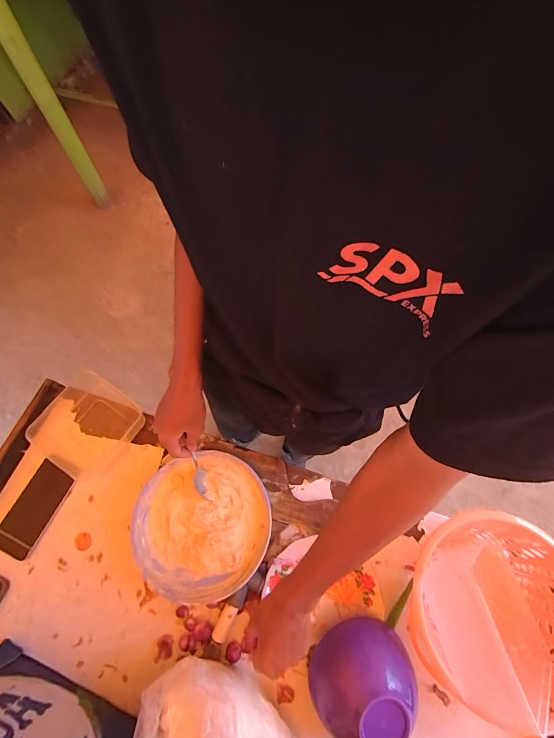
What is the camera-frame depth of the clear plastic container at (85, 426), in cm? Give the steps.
Edges: (119, 390), (52, 462)
Real span parallel to the image plane ≈ 18.8 cm
Span in pixels = √((119 - 52)² + (462 - 390)²) = 98 px
Focal length ≈ 320 px
Depth = focal length · real span / span in pixels = 320 · 18.8 / 98 = 61.4 cm
